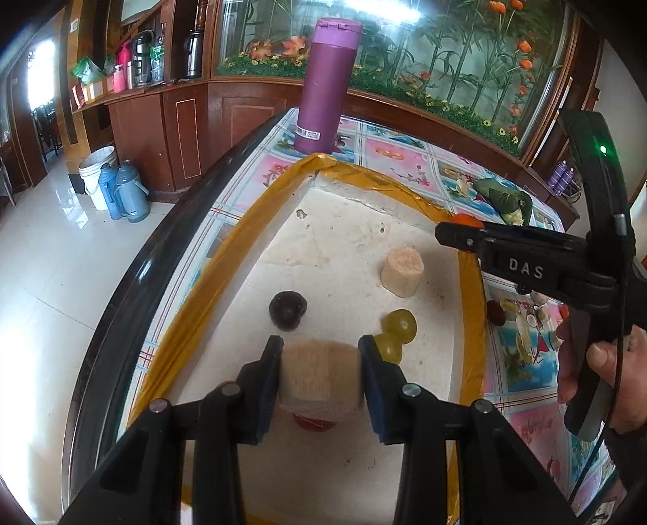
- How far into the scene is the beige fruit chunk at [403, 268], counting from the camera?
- 18.4 centimetres
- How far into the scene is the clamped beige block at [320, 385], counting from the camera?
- 9.1 centimetres
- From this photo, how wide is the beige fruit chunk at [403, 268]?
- 3.2 centimetres
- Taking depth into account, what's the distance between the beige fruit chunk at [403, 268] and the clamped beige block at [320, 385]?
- 12.4 centimetres
